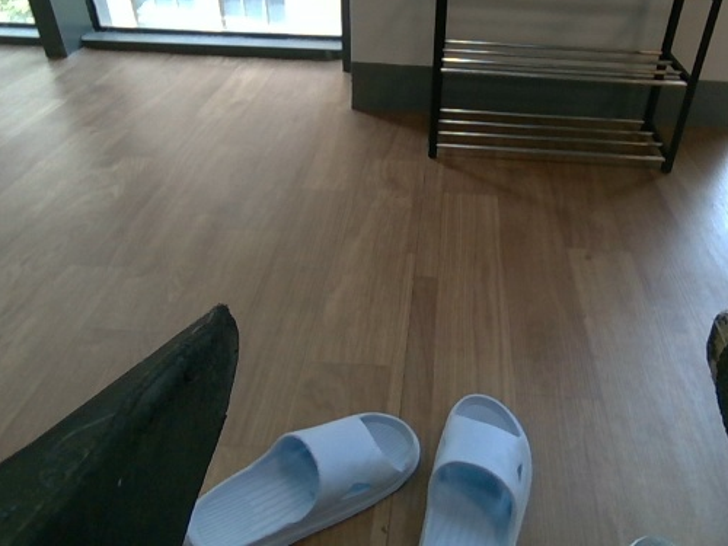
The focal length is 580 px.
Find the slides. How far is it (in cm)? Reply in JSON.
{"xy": [479, 478], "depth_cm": 60.9}
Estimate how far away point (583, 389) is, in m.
0.721
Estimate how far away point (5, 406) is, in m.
0.681
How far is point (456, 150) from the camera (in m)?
1.281
